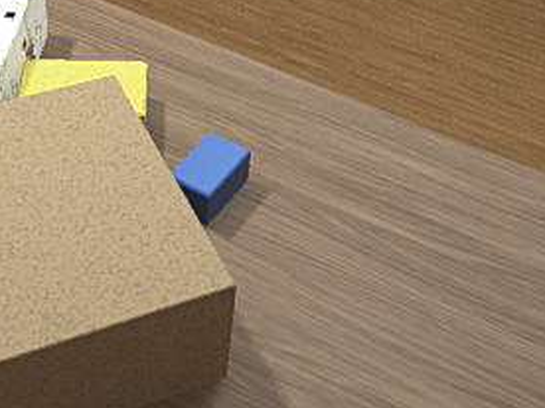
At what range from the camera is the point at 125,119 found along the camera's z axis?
0.58 metres

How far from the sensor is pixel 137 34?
775mm

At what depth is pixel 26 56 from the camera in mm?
702

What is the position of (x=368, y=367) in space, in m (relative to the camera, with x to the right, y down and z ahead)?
(0.054, 0.093, 0.584)

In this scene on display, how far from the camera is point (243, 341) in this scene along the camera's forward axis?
0.59 m

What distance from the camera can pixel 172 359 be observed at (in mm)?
529

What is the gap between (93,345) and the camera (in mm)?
487

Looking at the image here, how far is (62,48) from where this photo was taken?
755mm

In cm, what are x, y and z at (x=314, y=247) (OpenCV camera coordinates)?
(2.7, 2.7, 64.1)

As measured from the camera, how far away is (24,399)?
49.2 cm
